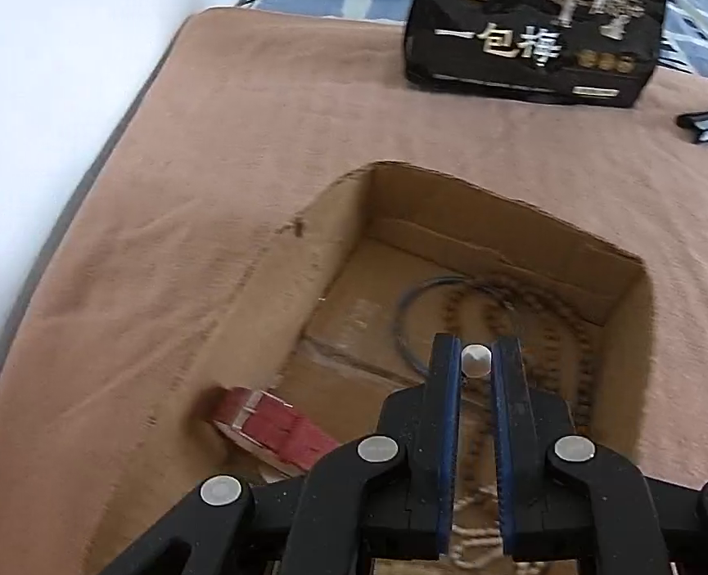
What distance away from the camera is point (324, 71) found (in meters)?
0.426

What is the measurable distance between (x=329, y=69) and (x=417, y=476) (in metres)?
0.416

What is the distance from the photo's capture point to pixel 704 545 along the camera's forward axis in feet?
0.185

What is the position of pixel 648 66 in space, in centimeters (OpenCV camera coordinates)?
(26.4, -20.2, 37.4)

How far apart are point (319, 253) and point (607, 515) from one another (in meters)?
0.215

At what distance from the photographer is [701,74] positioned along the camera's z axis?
50.4 centimetres

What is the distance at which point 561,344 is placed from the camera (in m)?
0.260

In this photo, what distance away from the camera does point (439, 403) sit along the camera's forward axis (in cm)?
9.5

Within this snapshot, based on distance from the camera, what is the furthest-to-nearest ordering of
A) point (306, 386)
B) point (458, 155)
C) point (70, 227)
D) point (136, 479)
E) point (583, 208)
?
point (458, 155) → point (583, 208) → point (70, 227) → point (306, 386) → point (136, 479)

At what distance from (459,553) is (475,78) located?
0.360 m

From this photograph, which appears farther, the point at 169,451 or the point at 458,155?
the point at 458,155

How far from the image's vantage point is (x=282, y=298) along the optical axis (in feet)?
0.804

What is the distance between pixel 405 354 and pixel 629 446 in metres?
0.120

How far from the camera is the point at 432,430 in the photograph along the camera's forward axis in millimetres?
89

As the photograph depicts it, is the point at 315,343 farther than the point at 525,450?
Yes

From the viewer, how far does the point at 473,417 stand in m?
0.239

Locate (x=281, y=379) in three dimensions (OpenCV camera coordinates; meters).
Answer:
(-0.038, 0.047, 0.253)

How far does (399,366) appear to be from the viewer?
0.836 feet

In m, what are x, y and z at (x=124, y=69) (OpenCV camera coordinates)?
(-0.206, -0.172, 0.372)

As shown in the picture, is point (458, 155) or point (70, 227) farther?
point (458, 155)

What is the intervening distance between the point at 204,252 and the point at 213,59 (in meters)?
0.227

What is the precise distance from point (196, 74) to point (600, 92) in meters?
0.371

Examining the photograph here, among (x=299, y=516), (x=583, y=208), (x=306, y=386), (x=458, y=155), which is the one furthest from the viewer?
(x=458, y=155)
